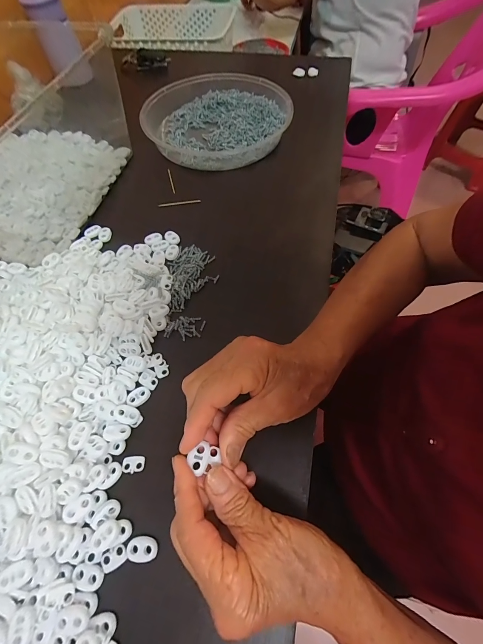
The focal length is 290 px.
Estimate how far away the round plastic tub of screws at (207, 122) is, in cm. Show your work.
Endpoints: (139, 122), (291, 122)
Real size ~ 24.5 cm
Size in pixels = 291 - 139 = 152 px
Depth = focal length * real size / size in pixels = 290 * 24.5 / 152 = 46.7 cm
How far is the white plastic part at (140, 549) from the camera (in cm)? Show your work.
Endpoints: (126, 549), (158, 549)
Real size ~ 2.4 cm
Size in pixels = 158 - 126 = 32 px
Depth = focal length * real size / size in pixels = 290 * 2.4 / 32 = 21.8 cm
